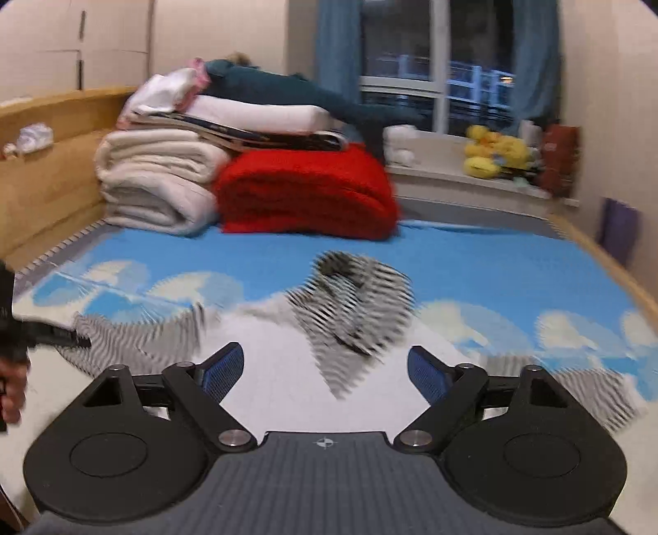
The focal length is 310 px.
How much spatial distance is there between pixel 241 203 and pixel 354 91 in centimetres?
132.7

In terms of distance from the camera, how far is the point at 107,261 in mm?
802

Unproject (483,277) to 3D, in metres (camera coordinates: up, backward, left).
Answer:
(-0.004, -0.773, -0.429)

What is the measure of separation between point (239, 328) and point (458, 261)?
641 millimetres

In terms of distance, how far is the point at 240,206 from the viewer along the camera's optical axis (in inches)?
36.51

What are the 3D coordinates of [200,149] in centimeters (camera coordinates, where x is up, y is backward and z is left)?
(41.7, -89.5, 42.1)

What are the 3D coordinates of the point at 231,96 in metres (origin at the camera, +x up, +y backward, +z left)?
(0.648, -0.937, 0.347)

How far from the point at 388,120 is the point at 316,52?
1123 mm

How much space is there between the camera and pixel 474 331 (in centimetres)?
58.8

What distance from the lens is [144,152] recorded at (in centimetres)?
91.1

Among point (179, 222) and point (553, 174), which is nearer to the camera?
point (179, 222)

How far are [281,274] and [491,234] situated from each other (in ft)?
2.619

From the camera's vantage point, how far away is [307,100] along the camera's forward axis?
3.051ft

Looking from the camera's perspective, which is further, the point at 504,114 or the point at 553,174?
the point at 504,114

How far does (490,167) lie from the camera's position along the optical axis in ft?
3.982

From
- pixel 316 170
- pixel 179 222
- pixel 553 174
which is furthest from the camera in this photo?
pixel 553 174

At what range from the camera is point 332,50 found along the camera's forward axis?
152.1 cm

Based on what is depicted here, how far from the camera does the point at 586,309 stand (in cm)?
62.2

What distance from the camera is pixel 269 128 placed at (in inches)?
35.03

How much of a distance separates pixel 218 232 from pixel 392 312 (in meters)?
0.679

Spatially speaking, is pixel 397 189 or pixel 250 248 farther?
pixel 397 189

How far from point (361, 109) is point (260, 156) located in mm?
373

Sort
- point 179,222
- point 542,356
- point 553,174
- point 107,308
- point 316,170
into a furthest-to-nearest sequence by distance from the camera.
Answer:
point 553,174 > point 179,222 > point 316,170 > point 107,308 > point 542,356
